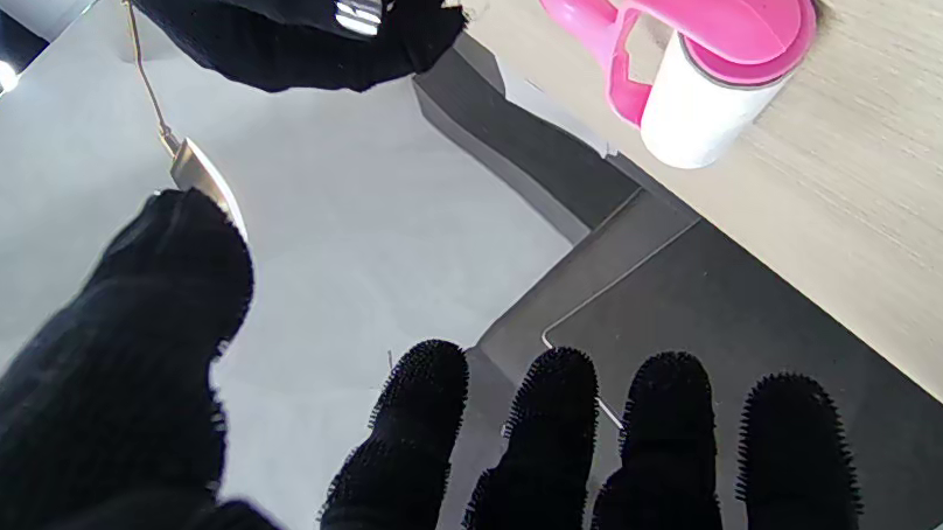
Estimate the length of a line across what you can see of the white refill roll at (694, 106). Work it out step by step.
Actual size ≈ 3.8 cm
Edges: (651, 91), (746, 125)
Size in the image = √((746 − 651)² + (125 − 91)²) = 101 px
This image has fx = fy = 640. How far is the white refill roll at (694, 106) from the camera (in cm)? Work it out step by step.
Depth = focal length × actual size ÷ size in the image = 640 × 3.8 ÷ 101 = 24.1 cm
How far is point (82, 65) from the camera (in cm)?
90.1
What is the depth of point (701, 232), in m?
0.546
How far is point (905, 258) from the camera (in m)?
0.275
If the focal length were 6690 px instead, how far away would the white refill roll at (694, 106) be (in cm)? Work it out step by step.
Depth = focal length × actual size ÷ size in the image = 6690 × 3.8 ÷ 101 = 251.7 cm
